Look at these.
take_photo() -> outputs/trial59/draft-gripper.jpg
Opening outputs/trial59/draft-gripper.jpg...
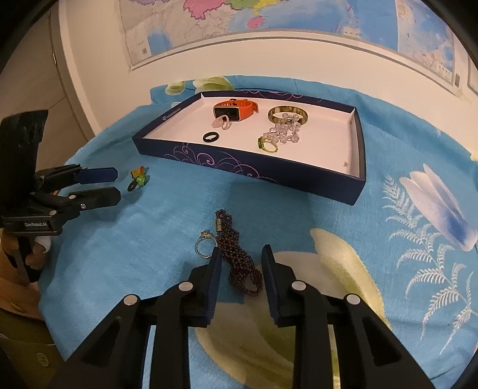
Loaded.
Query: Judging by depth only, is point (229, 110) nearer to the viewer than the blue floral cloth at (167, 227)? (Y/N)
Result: N
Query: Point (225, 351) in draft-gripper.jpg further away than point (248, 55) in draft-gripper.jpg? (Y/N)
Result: N
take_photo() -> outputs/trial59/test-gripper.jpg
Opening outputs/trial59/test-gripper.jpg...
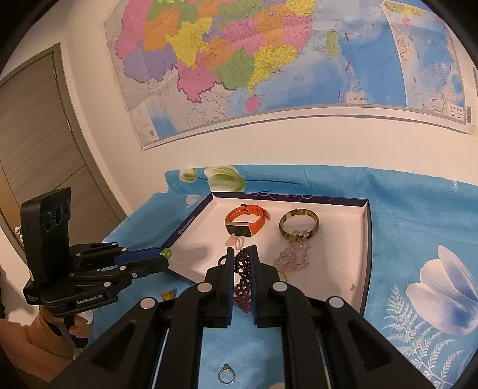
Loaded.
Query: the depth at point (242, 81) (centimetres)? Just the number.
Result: 28.1
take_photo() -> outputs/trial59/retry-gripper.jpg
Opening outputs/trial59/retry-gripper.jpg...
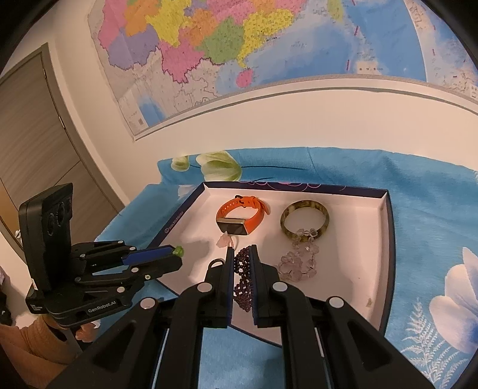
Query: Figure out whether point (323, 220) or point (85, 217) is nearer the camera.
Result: point (323, 220)
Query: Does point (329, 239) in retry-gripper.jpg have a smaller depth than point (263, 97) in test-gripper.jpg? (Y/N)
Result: Y
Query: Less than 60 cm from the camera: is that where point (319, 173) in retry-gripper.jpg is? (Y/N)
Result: Y
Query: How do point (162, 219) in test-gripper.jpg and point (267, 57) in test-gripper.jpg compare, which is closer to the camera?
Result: point (267, 57) in test-gripper.jpg
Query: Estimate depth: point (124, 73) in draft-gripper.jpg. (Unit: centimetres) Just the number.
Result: 46.6
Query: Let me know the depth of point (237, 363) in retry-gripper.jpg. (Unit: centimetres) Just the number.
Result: 12.3
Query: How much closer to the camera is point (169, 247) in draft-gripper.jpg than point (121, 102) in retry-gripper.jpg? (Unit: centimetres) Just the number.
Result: 29.9
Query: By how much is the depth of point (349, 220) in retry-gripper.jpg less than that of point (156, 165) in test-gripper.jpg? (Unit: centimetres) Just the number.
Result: 43.6
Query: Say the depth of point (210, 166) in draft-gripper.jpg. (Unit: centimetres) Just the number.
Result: 19.5
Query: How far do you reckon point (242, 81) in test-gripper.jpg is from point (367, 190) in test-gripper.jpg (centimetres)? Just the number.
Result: 29.5
